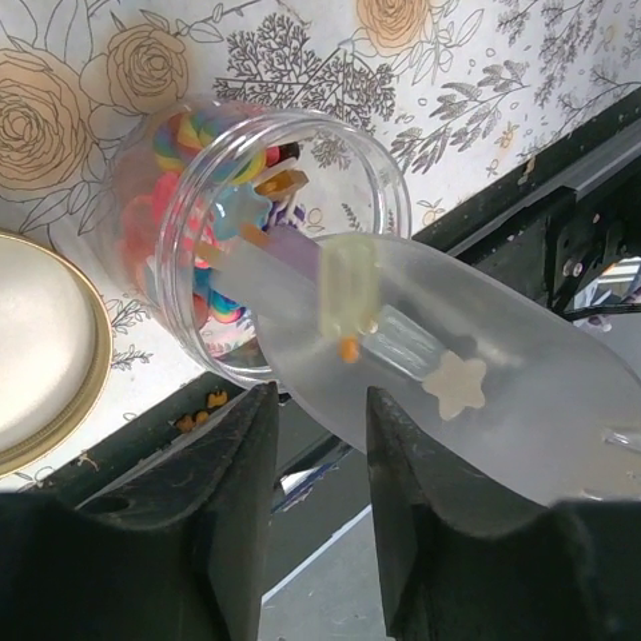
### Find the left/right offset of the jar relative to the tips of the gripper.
Left by 0.027 metres.

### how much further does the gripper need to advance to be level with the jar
0.052 metres.

